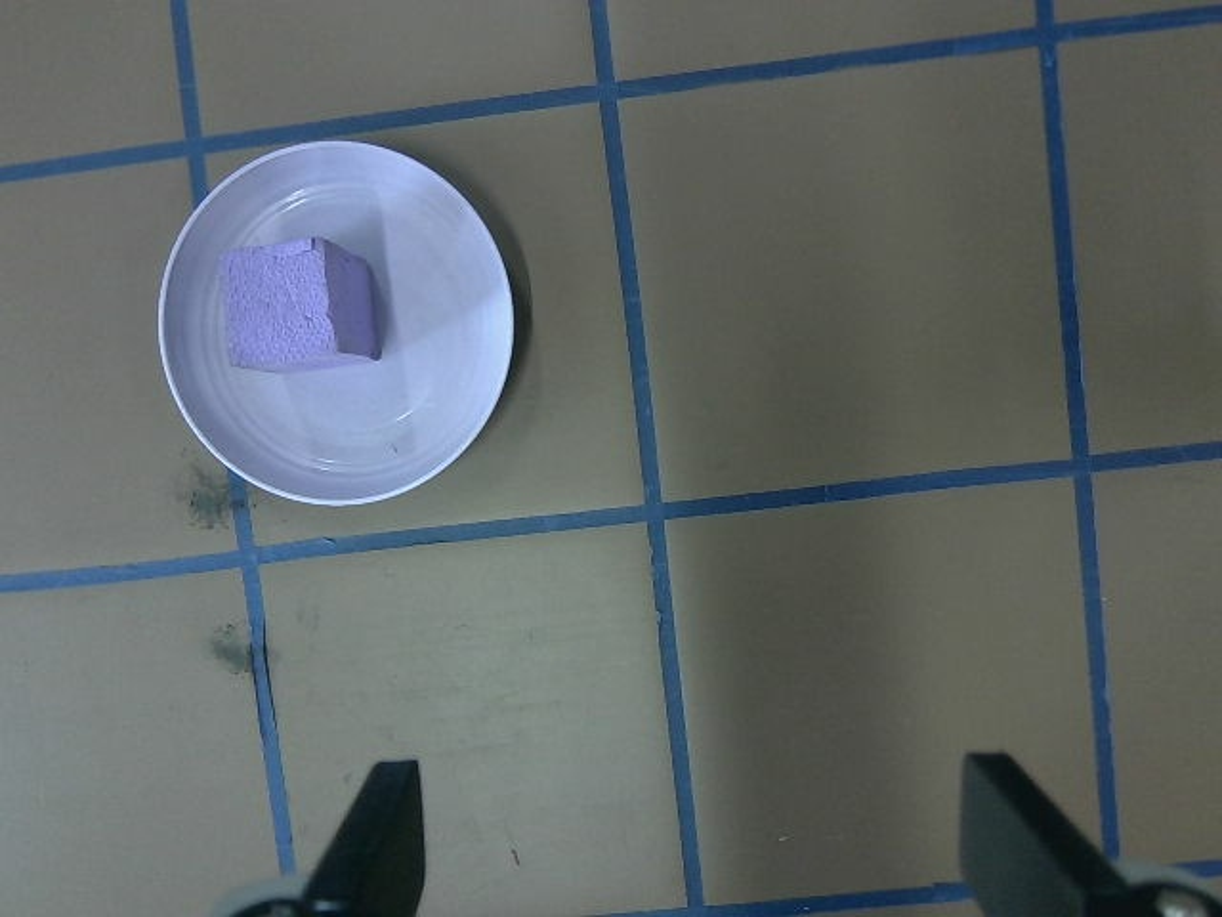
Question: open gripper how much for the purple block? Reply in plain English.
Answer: To fit around the purple block, the fingers should spread 0.081 m.

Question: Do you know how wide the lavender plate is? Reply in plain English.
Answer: The lavender plate measures 0.199 m across.

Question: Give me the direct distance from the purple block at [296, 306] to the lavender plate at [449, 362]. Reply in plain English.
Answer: The Euclidean distance from the purple block to the lavender plate measures 0.091 m.

